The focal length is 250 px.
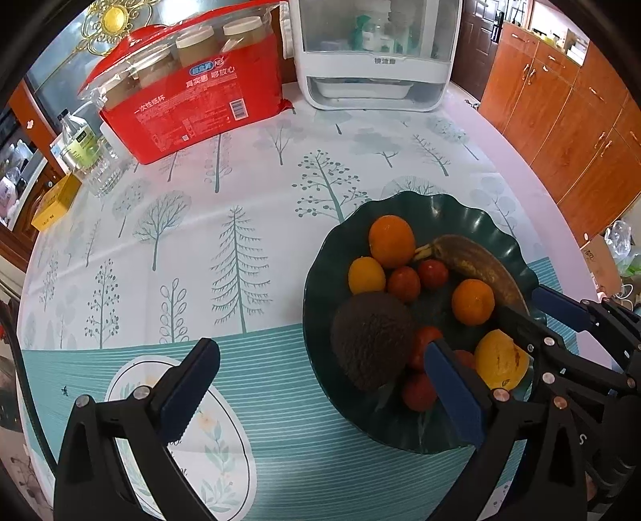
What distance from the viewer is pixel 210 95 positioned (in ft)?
0.875

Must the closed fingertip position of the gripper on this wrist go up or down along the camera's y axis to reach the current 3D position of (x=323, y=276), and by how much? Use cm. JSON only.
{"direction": "up", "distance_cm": 3.1}

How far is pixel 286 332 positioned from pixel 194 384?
0.425ft

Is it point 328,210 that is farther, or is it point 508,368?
point 328,210

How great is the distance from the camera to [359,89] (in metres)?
0.318

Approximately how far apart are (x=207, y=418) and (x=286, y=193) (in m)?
0.251

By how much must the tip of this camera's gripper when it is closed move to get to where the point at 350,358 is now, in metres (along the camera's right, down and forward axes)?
(0.021, 0.022, 0.022)

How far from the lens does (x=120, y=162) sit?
0.346 m

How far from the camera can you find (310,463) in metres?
0.161

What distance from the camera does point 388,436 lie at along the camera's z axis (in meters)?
0.147

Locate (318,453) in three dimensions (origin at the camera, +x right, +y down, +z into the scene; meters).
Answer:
(-0.001, 0.151, 0.164)

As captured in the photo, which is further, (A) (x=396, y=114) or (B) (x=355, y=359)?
(A) (x=396, y=114)

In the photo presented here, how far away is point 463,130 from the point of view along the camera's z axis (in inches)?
12.81

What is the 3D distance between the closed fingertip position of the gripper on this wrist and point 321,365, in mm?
55

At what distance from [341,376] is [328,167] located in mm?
239

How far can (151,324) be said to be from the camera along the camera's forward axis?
0.711ft

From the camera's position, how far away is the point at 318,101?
0.334 meters

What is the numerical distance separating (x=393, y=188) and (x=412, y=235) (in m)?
0.100

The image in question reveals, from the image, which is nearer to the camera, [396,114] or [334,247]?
[334,247]

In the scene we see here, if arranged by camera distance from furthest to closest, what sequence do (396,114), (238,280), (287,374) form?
(396,114) > (238,280) > (287,374)

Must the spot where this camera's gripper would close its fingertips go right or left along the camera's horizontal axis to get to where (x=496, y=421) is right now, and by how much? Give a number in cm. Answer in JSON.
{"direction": "right", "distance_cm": 5.5}

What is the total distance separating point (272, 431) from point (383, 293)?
0.146 metres

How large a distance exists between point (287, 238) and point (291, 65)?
41.0 centimetres

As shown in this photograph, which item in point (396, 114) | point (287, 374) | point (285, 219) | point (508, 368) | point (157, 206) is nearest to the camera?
point (508, 368)

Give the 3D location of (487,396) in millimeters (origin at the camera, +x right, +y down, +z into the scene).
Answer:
(59, 43, 62)

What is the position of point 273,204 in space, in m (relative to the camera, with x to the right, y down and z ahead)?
(-0.052, -0.075, 0.268)

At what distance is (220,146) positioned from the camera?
12.95 inches
